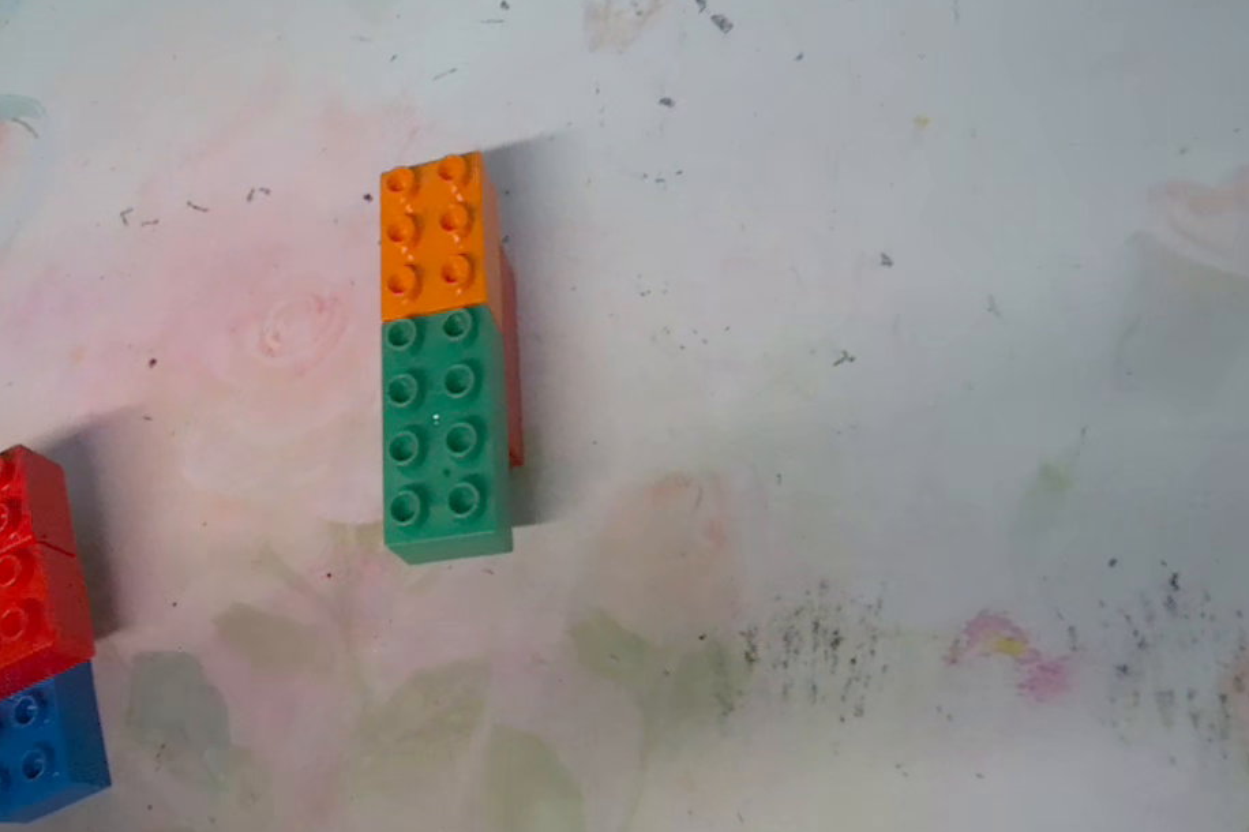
Query: 3 inches of clearance, enough for the green brick located at 445,353?
Result: Yes.
Query: 0.62 inches of clearance, enough for the orange brick located at 435,205?
Result: No.
Query: camera to the green brick located at 445,353 distance pls
Measure in inches.
Result: Looking through the camera, the green brick located at 445,353 is about 10.2 inches away.
